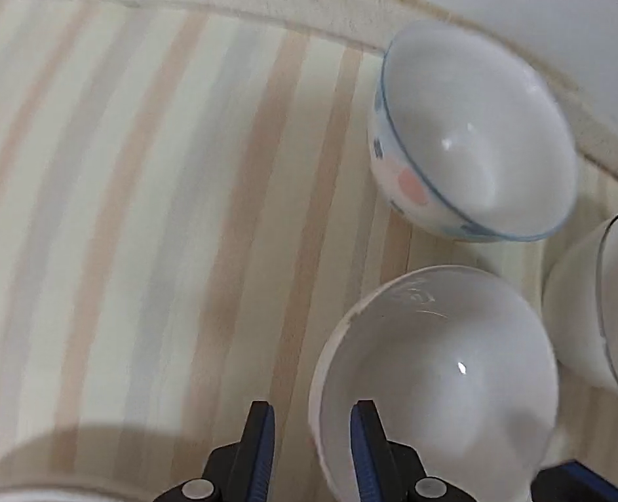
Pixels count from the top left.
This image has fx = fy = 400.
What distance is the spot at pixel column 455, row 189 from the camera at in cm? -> 23.2
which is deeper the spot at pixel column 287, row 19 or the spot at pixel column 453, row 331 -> spot at pixel column 287, row 19
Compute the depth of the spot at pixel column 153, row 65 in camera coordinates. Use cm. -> 20.6
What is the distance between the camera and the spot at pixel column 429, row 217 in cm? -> 17.7
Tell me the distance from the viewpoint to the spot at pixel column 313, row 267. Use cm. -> 20.2
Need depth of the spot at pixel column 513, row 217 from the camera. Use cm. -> 19.7
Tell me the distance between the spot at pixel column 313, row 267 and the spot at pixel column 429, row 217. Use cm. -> 6.3
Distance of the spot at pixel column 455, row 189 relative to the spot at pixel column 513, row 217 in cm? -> 4.5
